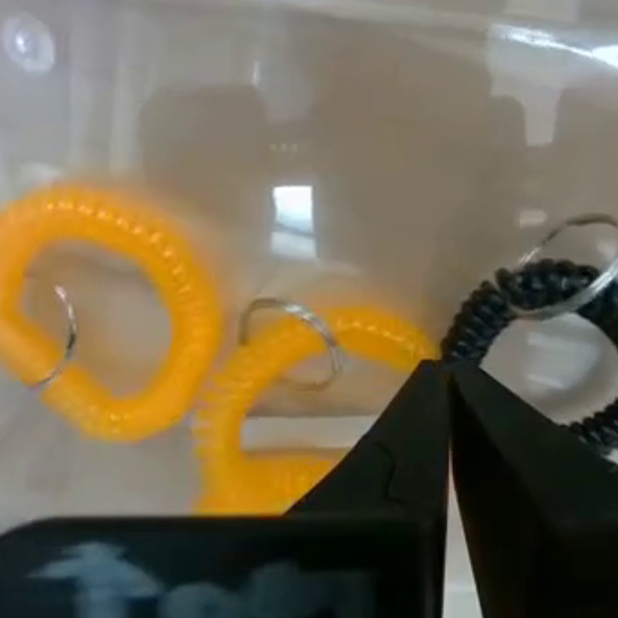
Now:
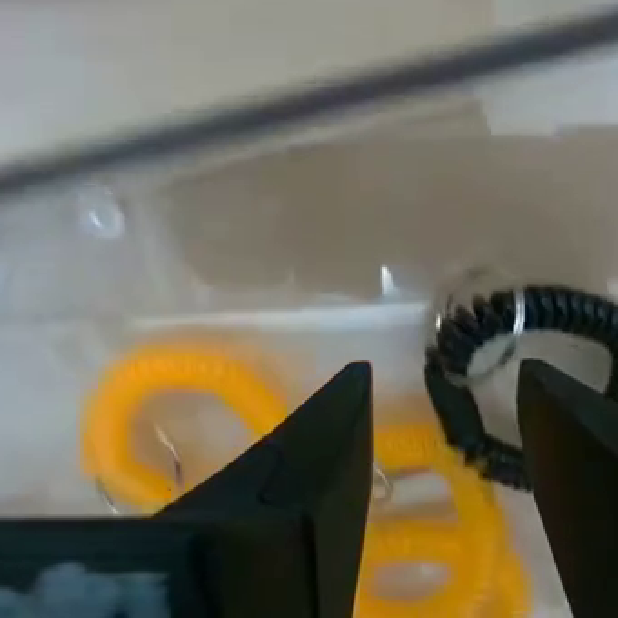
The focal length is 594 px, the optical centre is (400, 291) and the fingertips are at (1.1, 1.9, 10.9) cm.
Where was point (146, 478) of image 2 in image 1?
[31, 336]
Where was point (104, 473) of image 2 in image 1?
out of view
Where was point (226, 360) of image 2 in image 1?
[163, 233]
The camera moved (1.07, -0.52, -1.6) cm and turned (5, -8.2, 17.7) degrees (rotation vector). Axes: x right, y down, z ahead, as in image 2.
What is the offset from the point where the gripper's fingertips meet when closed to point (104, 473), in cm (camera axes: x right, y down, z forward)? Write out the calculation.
In image 1: out of view, so can't triangulate
Depth by eye ≈ 14.9 cm
Right of the camera = (x - centre x) · depth / focal length = (104 - 400) · 14.9 / 594 = -7.4 cm
Down from the camera = (y - centre y) · depth / focal length = (473 - 291) · 14.9 / 594 = 4.6 cm
From the fingertips = (right, down, depth) - fingertips = (-7.4, 4.6, 14.9) - (1.1, 1.9, 10.9) = (-8.5, 2.7, 4.0) cm
Is that point where the fingertips would close? no
